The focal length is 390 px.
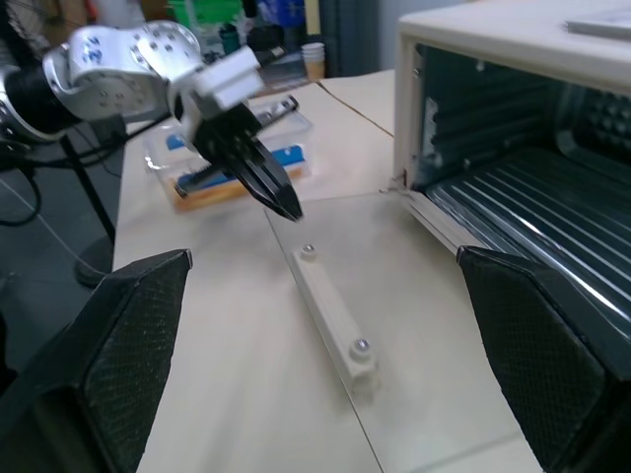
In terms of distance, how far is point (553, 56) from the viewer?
0.198 m

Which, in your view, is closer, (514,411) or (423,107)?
(514,411)

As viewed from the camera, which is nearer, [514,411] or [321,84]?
[514,411]

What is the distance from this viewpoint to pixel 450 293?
0.313m

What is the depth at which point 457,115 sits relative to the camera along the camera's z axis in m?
0.359

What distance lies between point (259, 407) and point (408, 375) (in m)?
0.100

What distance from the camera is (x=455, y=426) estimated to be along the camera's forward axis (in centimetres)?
22.8

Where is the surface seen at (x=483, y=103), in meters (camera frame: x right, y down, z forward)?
(0.161, -0.121, 0.361)

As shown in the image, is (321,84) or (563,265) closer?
(563,265)

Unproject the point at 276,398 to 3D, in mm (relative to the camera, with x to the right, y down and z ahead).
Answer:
(-22, 109, 257)

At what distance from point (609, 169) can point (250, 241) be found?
35.7cm

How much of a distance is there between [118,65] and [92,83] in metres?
0.028

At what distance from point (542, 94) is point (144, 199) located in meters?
0.463

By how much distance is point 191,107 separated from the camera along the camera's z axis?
309mm

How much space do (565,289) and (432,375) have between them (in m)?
0.207

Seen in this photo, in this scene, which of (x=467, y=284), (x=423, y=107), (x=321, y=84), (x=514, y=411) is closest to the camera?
(x=514, y=411)

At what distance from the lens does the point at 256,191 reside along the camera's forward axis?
1.045 ft

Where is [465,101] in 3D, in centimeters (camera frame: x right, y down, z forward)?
(14.1, -12.1, 35.2)

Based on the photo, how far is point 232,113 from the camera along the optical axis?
0.320 metres

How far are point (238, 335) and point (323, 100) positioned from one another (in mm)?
546

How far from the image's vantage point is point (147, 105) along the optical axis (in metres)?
0.348

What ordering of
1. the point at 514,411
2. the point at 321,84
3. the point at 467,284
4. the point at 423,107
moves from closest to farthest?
the point at 514,411 < the point at 467,284 < the point at 423,107 < the point at 321,84

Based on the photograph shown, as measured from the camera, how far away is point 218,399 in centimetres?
26.2
